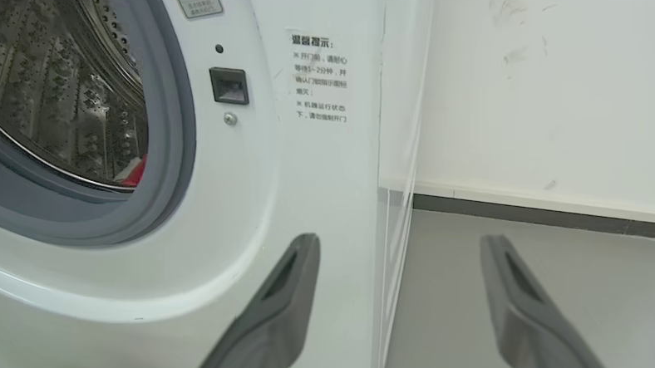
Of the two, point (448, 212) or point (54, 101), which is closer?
point (54, 101)

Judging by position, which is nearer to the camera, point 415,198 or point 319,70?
point 319,70

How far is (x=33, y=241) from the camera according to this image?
43.6 cm

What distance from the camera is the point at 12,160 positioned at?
0.484 m

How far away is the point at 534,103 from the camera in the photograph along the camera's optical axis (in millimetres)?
769

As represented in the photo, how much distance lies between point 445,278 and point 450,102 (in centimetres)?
36.0

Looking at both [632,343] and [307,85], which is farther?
[632,343]

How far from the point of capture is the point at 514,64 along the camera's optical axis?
2.458ft

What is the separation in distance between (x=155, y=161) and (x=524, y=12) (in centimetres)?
66.3

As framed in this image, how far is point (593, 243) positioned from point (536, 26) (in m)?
0.483

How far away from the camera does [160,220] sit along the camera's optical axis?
1.214 feet

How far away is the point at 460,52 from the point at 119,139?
1.989 ft

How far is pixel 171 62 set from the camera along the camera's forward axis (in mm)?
286

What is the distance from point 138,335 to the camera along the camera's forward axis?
0.438 meters

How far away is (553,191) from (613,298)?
0.260 meters

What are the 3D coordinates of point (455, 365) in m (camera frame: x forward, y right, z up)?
(0.611, 0.203, -0.291)

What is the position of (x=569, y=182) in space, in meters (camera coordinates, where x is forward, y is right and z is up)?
(0.822, 0.522, 0.008)

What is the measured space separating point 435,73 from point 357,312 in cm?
59.4

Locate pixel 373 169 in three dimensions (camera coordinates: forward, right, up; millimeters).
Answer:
(262, 29, 9)

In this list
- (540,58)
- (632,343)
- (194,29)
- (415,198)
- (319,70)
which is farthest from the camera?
(415,198)

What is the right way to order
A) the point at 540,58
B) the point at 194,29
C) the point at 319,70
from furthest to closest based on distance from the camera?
the point at 540,58
the point at 194,29
the point at 319,70

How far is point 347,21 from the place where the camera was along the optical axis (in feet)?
0.719

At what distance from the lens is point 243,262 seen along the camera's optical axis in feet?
1.126
